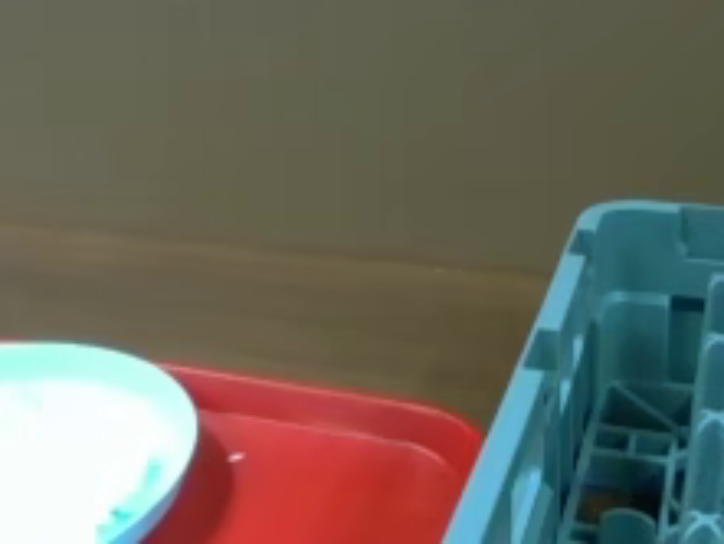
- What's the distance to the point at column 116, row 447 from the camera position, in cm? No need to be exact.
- 45 cm
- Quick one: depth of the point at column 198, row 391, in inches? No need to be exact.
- 20 in
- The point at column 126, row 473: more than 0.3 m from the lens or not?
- yes
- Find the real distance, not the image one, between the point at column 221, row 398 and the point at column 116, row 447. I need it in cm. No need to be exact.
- 6 cm
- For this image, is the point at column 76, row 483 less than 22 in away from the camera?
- yes
